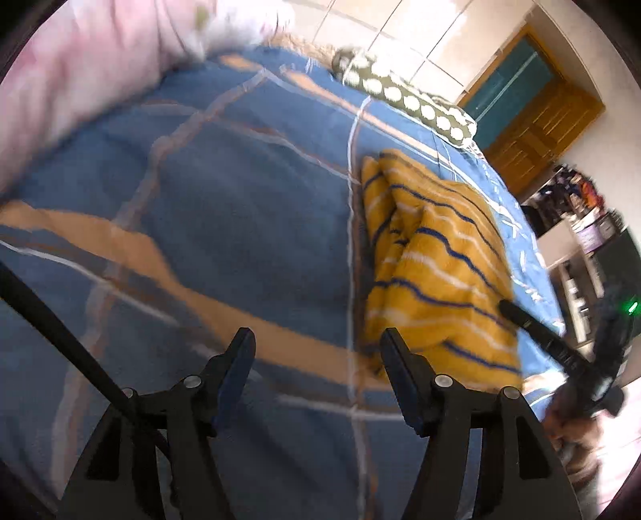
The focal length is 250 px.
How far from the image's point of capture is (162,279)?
123mm

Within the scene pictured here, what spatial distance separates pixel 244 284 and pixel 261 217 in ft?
0.182

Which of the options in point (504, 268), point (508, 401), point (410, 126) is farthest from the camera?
point (410, 126)

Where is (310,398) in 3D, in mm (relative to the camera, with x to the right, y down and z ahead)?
(-5, 75, 130)

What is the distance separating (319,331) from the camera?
156 mm

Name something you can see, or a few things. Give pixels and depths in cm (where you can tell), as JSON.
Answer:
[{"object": "small yellow garment", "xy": [432, 260], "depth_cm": 16.4}, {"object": "blue checked blanket", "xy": [220, 200], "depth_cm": 16.7}, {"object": "wooden door", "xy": [537, 100]}]

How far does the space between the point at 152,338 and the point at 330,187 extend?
0.655 ft

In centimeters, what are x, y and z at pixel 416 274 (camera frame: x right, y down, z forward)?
(6.6, 0.4, 15.8)

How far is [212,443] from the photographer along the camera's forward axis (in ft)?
0.299

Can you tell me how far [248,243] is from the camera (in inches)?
6.37

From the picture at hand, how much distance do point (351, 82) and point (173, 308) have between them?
1.857ft

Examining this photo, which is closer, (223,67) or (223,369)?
(223,369)

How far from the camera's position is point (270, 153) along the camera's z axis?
0.219 metres

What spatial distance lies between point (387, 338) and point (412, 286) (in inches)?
2.63

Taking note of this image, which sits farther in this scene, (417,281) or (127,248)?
(417,281)

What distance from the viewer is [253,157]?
206 mm

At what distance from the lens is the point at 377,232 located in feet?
0.681

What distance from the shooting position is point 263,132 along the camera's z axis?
234 millimetres
